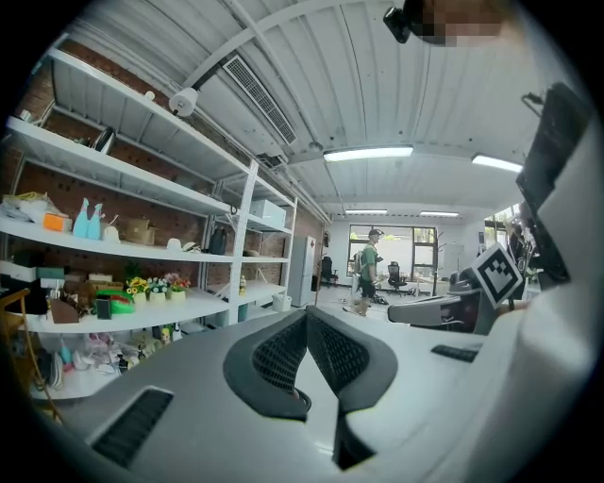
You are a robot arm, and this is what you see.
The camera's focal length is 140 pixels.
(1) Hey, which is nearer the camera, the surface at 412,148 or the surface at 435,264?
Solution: The surface at 412,148.
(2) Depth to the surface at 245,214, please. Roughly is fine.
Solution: Approx. 1.3m.
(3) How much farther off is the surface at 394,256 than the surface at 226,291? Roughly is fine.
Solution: Approx. 3.8m.
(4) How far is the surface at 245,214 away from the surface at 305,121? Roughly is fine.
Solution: Approx. 1.6m.
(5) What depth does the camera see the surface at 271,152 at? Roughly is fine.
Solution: Approx. 1.8m.
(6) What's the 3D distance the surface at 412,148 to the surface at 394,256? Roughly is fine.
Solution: Approx. 4.5m.
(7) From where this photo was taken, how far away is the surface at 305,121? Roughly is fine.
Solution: Approx. 1.6m.
